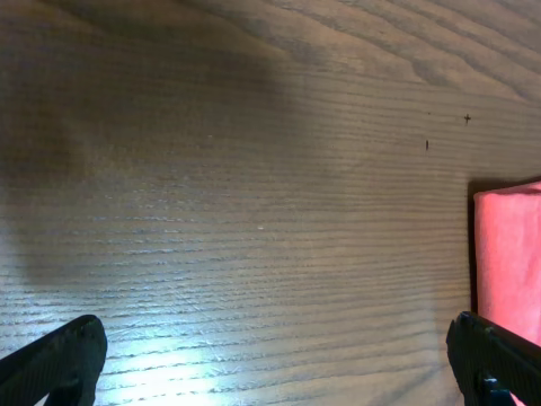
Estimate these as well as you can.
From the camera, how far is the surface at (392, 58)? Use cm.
20.6 cm

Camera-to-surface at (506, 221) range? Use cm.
23.3 cm

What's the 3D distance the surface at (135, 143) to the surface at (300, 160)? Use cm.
7.9 cm

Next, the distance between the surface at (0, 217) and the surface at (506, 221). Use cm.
27.2 cm

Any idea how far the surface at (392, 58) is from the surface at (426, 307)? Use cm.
15.4 cm

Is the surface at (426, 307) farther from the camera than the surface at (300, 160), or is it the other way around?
The surface at (426, 307)

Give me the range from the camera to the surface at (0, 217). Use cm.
13.9 cm

